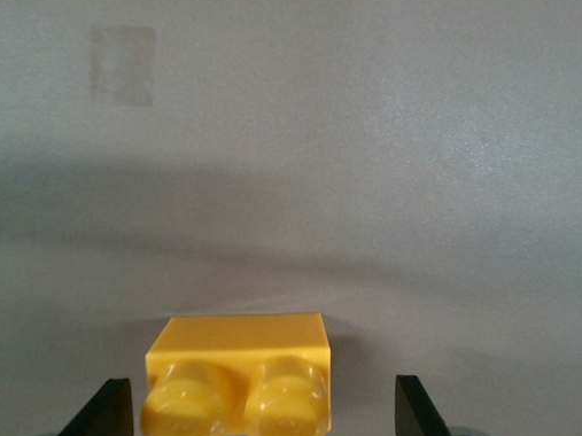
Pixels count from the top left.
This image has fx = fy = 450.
Q: Could you tell me how far apart the yellow block at pixel (239, 388) and the spot at (87, 180) really are, in mm? Reply in plain English.
A: Straight-line distance, the yellow block at pixel (239, 388) to the spot at (87, 180): 98 millimetres.
Q: Could you tell me how far apart the spot at (331, 231) and the spot at (121, 225) really are, in mm? Reply in plain English.
A: Straight-line distance, the spot at (331, 231) to the spot at (121, 225): 84 millimetres.
Q: Could you tell me how far apart the spot at (572, 178) and the spot at (187, 231) really are, in mm? Reply in plain English.
A: Straight-line distance, the spot at (572, 178) to the spot at (187, 231): 161 millimetres.
